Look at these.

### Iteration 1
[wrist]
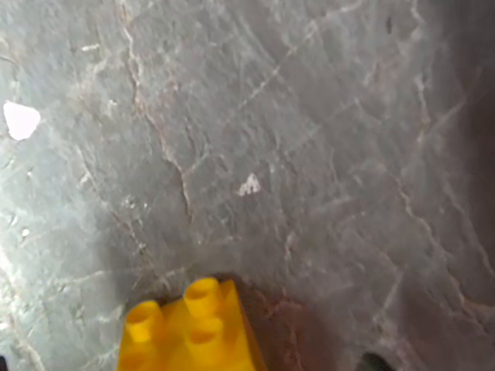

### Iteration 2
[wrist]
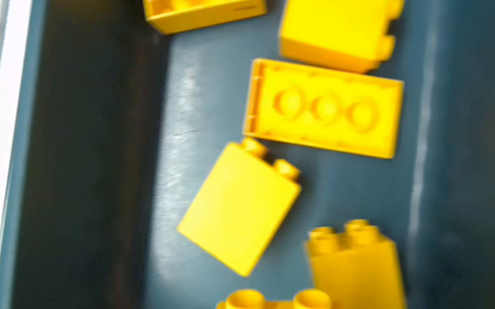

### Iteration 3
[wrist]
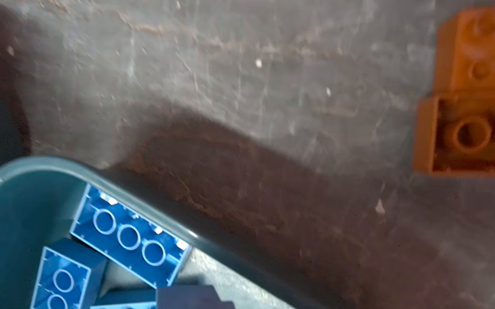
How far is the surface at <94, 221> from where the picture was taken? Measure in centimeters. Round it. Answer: 16 centimeters
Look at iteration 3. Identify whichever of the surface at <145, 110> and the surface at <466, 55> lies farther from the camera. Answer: The surface at <145, 110>
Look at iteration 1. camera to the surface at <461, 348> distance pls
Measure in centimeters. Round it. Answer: 15 centimeters
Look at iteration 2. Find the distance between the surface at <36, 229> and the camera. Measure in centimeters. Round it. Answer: 13 centimeters
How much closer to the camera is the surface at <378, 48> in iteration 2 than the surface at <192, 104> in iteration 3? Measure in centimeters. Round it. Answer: 3 centimeters
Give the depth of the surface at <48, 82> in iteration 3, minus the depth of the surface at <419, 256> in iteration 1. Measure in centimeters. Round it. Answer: 5 centimeters
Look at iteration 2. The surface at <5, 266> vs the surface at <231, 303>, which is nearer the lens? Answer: The surface at <231, 303>
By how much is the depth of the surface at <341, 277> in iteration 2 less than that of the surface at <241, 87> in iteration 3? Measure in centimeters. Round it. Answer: 3 centimeters
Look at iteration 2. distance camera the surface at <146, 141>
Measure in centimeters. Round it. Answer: 19 centimeters
